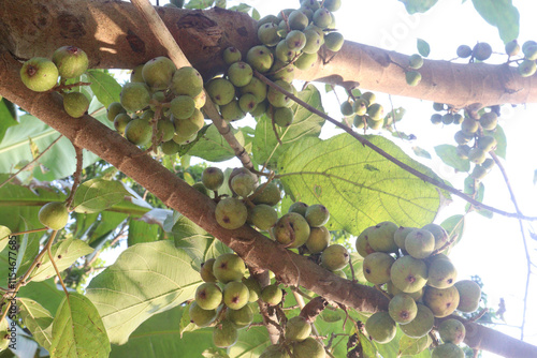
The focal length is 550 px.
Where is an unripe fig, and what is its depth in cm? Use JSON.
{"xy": [39, 74], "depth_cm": 39.4}
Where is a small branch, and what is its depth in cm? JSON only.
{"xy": [75, 175], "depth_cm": 43.2}
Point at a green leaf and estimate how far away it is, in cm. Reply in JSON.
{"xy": [358, 183], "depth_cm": 53.7}
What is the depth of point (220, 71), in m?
0.53
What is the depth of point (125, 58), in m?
0.48
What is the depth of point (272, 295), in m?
0.47
